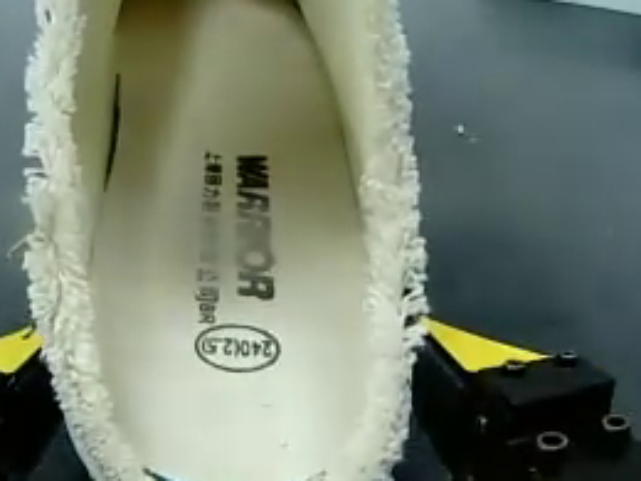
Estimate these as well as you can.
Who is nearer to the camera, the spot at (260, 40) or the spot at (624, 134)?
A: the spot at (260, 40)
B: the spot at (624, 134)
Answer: A: the spot at (260, 40)
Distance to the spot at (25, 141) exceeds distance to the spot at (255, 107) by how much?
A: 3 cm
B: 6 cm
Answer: A: 3 cm
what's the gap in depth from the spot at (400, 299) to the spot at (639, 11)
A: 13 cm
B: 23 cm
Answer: B: 23 cm
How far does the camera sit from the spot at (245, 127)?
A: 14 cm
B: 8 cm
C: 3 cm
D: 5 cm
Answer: A: 14 cm
